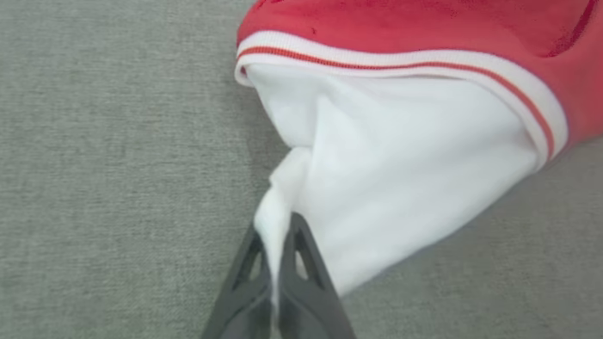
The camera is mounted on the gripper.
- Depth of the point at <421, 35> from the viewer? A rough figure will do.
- 17 centimeters
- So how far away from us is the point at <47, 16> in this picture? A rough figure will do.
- 19 centimeters
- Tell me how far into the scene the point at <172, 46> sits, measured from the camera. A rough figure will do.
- 19 centimeters
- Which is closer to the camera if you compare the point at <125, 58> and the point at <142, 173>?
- the point at <142, 173>
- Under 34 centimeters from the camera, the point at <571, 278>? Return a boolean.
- true
